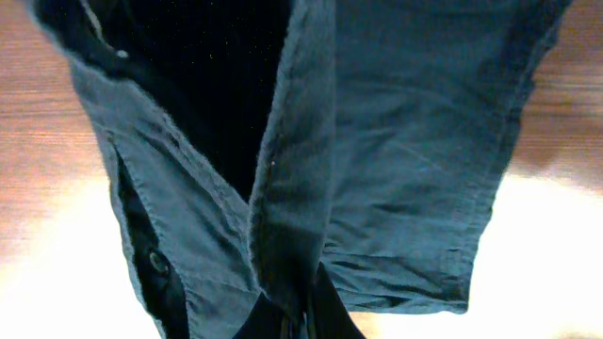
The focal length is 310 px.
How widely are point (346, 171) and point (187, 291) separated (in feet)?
0.595

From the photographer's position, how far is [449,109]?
0.224m

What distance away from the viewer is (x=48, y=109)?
0.260 m

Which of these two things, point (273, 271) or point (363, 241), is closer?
point (273, 271)

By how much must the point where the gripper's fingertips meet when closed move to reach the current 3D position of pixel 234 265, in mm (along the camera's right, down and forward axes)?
(-56, 46, 161)

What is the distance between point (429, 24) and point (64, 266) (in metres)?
0.403

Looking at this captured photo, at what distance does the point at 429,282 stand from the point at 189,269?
0.211 m

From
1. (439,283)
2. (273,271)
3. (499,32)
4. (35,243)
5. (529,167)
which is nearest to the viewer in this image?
(273,271)

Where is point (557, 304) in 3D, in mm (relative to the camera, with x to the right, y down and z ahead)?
(236, 124, 281)

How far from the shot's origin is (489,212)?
25.5cm

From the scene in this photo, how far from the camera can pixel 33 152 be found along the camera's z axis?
274 millimetres

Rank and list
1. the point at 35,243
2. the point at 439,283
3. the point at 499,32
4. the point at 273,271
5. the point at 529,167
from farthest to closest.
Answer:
the point at 35,243 > the point at 439,283 > the point at 529,167 > the point at 499,32 > the point at 273,271

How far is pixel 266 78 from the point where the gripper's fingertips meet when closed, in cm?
16.2

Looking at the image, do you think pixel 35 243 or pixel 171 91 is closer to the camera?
pixel 171 91

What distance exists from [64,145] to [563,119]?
41.2 centimetres

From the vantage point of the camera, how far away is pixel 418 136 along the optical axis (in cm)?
23.1

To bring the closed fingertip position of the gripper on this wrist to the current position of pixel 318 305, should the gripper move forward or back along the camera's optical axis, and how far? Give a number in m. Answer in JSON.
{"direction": "back", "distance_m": 0.030}

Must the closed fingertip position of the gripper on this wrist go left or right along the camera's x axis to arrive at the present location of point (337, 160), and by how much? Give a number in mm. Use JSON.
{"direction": "right", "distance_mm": 28}

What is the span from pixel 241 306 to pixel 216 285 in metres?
0.029

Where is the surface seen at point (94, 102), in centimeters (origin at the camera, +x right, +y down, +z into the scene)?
(-16.4, -5.4, 23.9)

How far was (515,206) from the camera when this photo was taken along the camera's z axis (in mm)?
254

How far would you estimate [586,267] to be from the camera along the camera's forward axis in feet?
0.874

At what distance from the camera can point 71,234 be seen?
11.83 inches

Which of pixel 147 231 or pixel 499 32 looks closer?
pixel 499 32

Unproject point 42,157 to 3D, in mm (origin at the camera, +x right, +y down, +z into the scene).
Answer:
(-236, -12, 276)

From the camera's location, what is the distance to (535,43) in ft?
0.692

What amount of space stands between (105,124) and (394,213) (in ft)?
0.797
